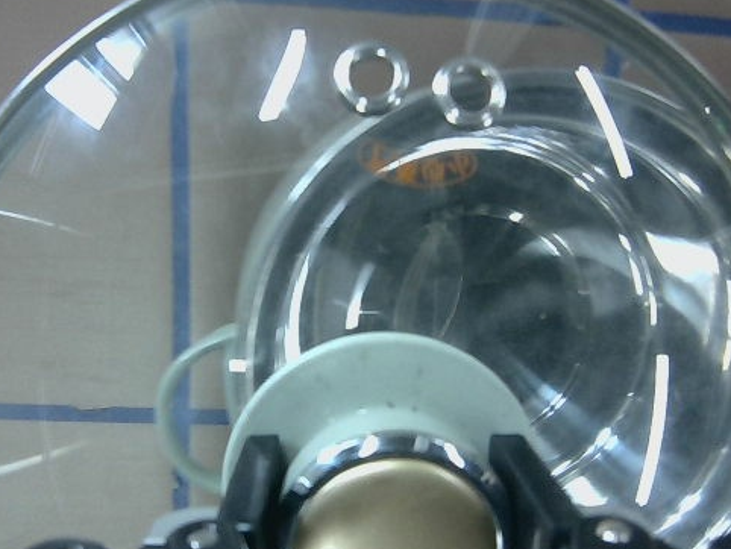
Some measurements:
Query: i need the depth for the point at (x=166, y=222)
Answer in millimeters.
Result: 394 millimeters
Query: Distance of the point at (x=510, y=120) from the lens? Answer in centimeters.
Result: 19.8 centimeters
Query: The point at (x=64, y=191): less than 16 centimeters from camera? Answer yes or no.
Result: no
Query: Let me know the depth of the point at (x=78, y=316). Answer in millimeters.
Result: 396 millimeters
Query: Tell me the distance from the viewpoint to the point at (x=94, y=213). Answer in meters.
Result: 0.387 meters
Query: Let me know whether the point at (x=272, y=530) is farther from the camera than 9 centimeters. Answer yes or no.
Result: yes
